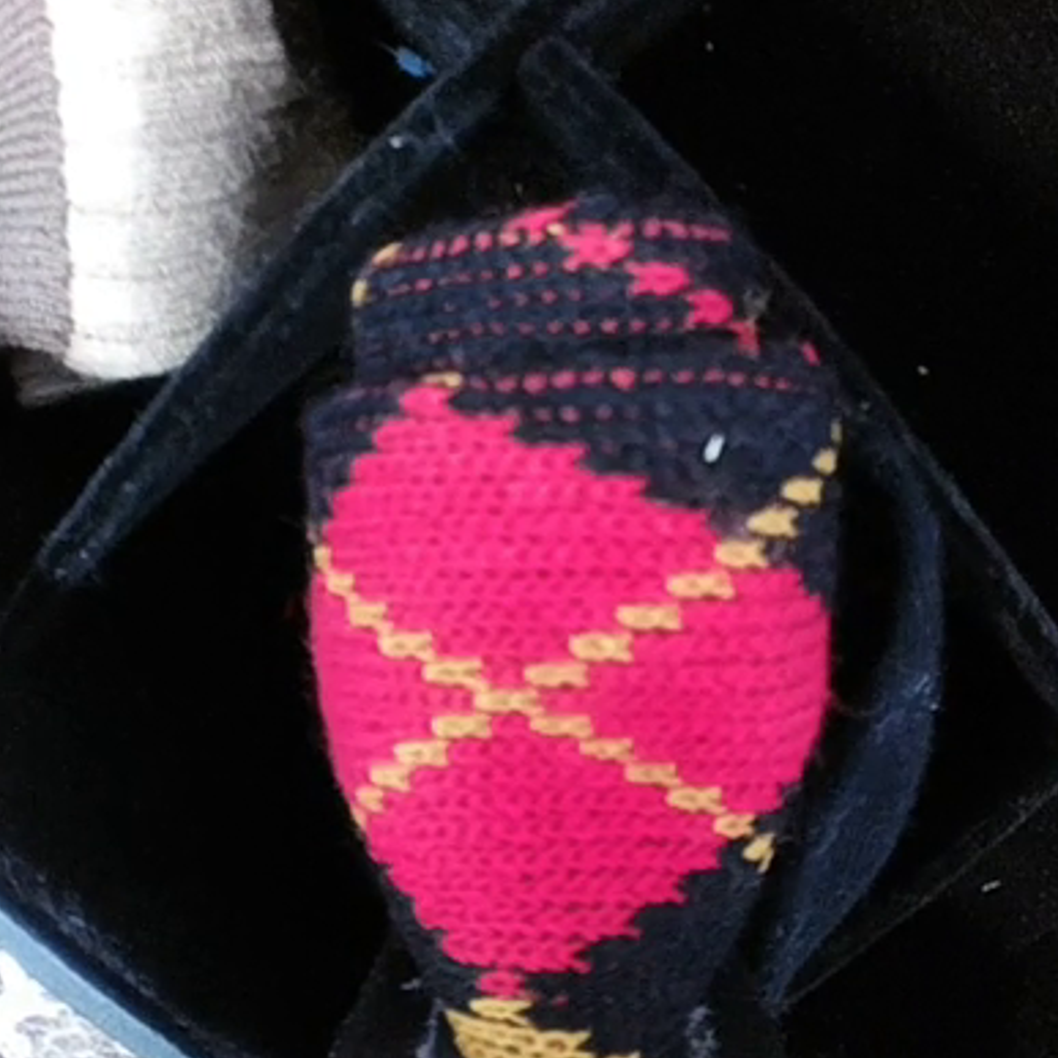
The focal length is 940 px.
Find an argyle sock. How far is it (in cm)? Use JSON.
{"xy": [572, 463], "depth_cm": 5.2}
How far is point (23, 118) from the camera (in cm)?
7.6
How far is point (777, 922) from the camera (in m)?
0.07
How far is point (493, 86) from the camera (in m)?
0.07
